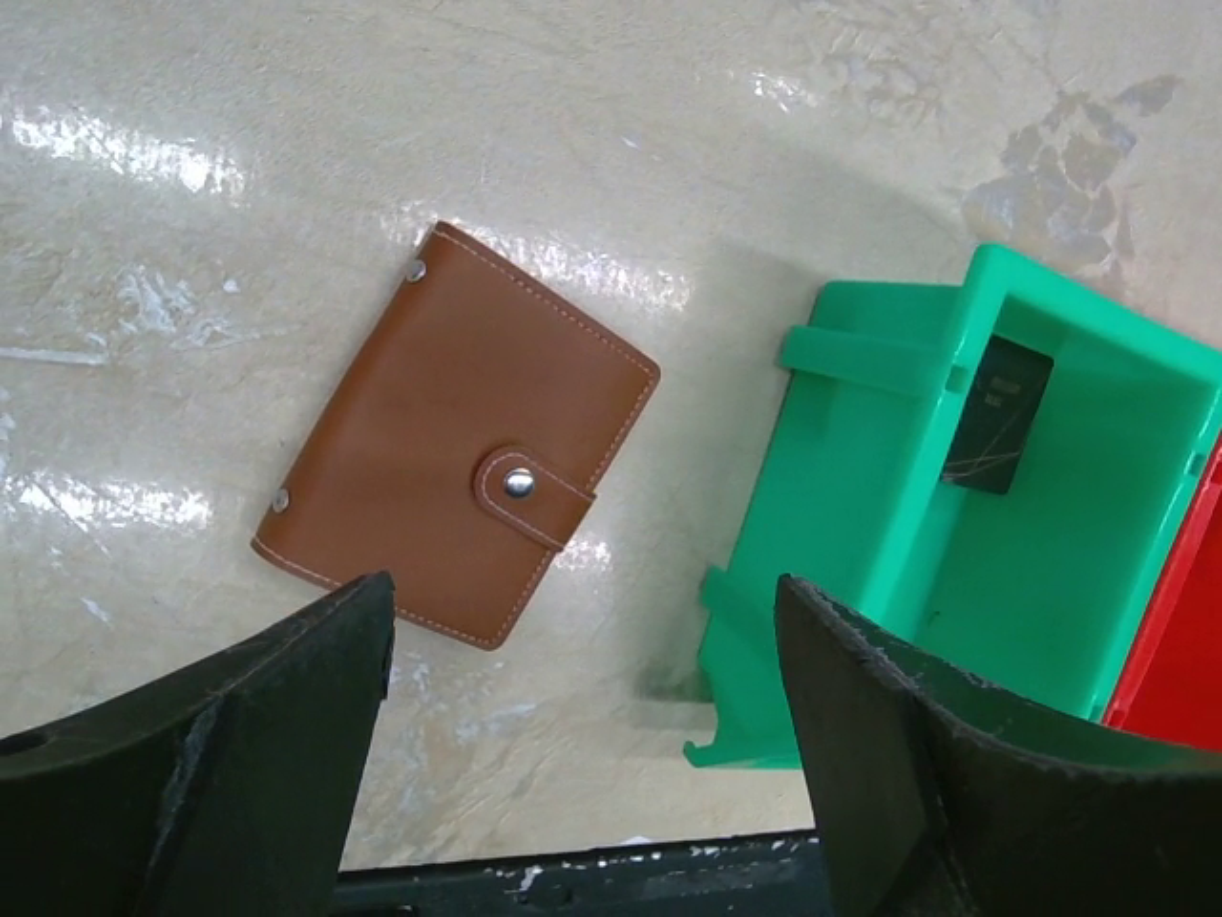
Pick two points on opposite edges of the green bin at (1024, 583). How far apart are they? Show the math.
Physical size ≈ 13.1 cm
Edges: (760, 476), (1144, 604)
Apparent size = sqrt((1144 - 760)^2 + (604 - 476)^2) = 405 px
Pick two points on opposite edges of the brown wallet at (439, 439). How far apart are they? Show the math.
Physical size ≈ 7.9 cm
Edges: (342, 382), (579, 523)
Apparent size = sqrt((579 - 342)^2 + (523 - 382)^2) = 276 px
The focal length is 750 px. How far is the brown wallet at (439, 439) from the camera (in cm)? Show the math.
Distance from the camera = focal length * physical size / apparent size = 750 * 7.9 / 276 = 21.5 cm
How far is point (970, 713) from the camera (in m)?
0.08
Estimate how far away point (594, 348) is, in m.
0.22
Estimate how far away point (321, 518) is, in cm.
20.1
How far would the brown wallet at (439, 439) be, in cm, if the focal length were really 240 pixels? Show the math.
Distance from the camera = focal length * physical size / apparent size = 240 * 7.9 / 276 = 6.9 cm
